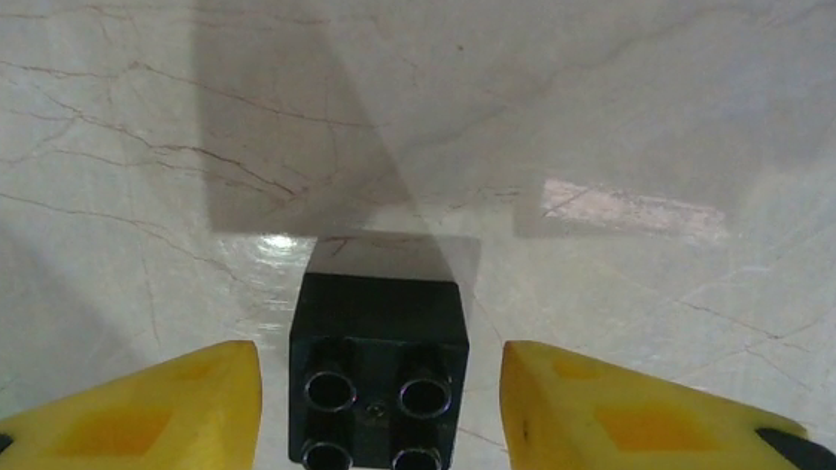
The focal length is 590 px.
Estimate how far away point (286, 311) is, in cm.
12.2
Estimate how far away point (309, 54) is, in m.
0.102
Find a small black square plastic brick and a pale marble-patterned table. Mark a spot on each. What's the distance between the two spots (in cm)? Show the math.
Small black square plastic brick: pixel (379, 396), depth ≈ 10.2 cm
Pale marble-patterned table: pixel (532, 0), depth ≈ 9.8 cm
Difference in the image plane ≈ 7.2 cm
Depth difference = 10.2 - 9.8 = 0.4 cm
Straight-line distance = sqrt(difference in the image plane^2 + depth difference^2) = sqrt(7.2^2 + 0.4^2) = 7.2 cm
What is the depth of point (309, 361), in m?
0.100
